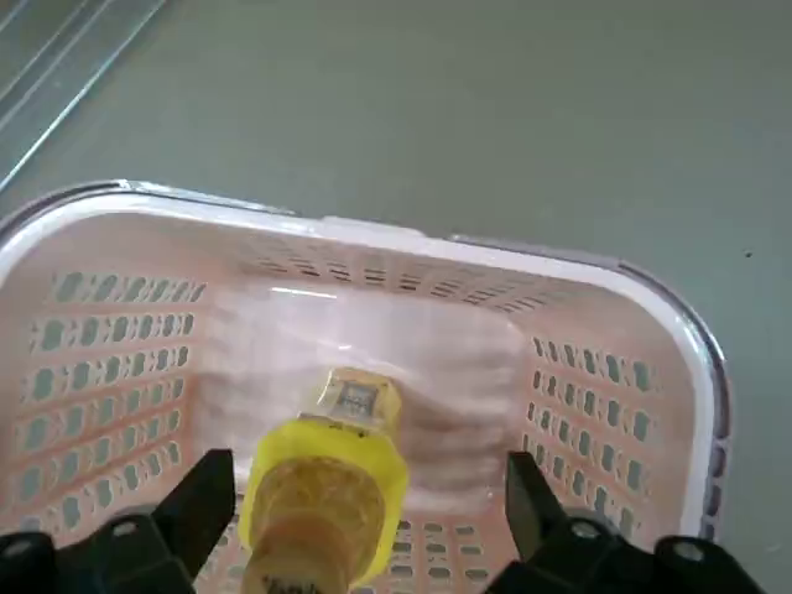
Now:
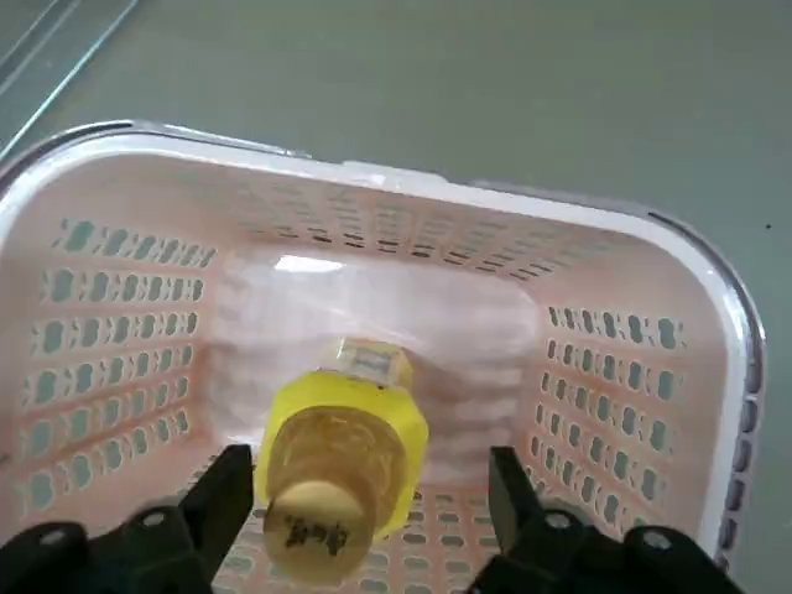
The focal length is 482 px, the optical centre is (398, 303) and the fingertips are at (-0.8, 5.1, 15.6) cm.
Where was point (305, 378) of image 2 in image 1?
[286, 425]
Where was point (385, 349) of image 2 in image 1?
[373, 382]
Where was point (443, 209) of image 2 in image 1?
[421, 260]
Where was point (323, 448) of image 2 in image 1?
[302, 503]
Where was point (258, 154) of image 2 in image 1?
[240, 211]
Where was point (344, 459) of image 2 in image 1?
[321, 514]
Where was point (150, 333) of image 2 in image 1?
[140, 370]
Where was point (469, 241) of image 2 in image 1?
[452, 280]
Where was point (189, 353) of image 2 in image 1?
[180, 385]
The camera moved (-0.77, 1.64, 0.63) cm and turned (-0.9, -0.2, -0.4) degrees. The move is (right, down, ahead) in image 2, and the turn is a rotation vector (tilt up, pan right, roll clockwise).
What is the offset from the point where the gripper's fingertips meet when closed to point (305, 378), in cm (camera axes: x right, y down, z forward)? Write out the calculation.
Same point in image 1: (286, 425)
Lens distortion: small
With the camera's turn undone = (286, 425) rotated by (0.9, 0.2, 0.4) degrees = (287, 416)
Parallax in y = 416 - 378 = 38 px
Pixels from centre = 416 - 303 = 113 px
Depth = (focal length * move down - pixels from centre * move ahead) / parallax = (482 * 1.64 - 113 * 0.63) / 38 = (790.48 - 71.19) / 38 = 719.29 / 38 = 18.9 cm
Right of the camera = (x - centre x) * depth / focal length = (305 - 398) * 18.9 / 482 = -3.6 cm
Down from the camera = (y - centre y) * depth / focal length = (378 - 303) * 18.9 / 482 = 2.9 cm
Offset = (right, down, depth) - fingertips = (-3.6, 2.9, 18.9) - (-0.8, 5.1, 15.6) = (-2.8, -2.2, 3.3) cm
If I closed now, would that point be between the fingertips? no
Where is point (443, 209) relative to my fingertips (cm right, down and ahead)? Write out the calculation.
Same point in image 1: (421, 260)
Lens distortion: small
With the camera's turn undone = (421, 260) rotated by (0.9, 0.2, 0.4) degrees = (423, 253)
Parallax in y = 253 - 209 = 44 px
Pixels from centre = 253 - 303 = -50 px
Depth = (focal length * move down - pixels from centre * move ahead) / parallax = (482 * 1.64 - (-50) * 0.63) / 44 = (790.48 - (-31.5)) / 44 = 821.98 / 44 = 18.7 cm
Right of the camera = (x - centre x) * depth / focal length = (443 - 398) * 18.7 / 482 = 1.7 cm
Down from the camera = (y - centre y) * depth / focal length = (209 - 303) * 18.7 / 482 = -3.6 cm
Offset = (right, down, depth) - fingertips = (1.7, -3.6, 18.7) - (-0.8, 5.1, 15.6) = (2.5, -8.7, 3.1) cm
If I closed now, would that point be between the fingertips? no
